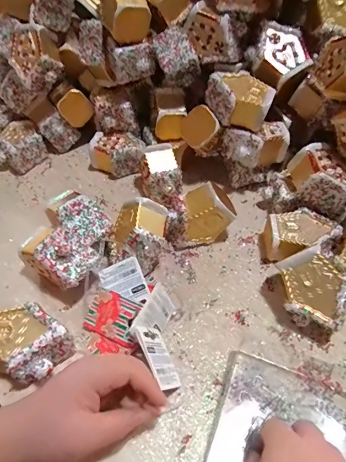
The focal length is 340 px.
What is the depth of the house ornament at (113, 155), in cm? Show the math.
Edges: (88, 150), (145, 150)
True size ≈ 8.7 cm
Apparent size = 145 - 88 = 57 px
Depth = focal length * true size / apparent size = 340 * 8.7 / 57 = 51.9 cm
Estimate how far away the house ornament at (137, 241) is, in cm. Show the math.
Edges: (139, 197), (114, 263)
True size ≈ 8.1 cm
Apparent size = sqrt((139 - 114)^2 + (263 - 197)^2) = 71 px
Depth = focal length * true size / apparent size = 340 * 8.1 / 71 = 38.8 cm
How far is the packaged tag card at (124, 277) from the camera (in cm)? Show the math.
Edges: (125, 259), (143, 302)
True size ≈ 5.0 cm
Apparent size = sqrt((143 - 125)^2 + (302 - 259)^2) = 47 px
Depth = focal length * true size / apparent size = 340 * 5.0 / 47 = 36.2 cm
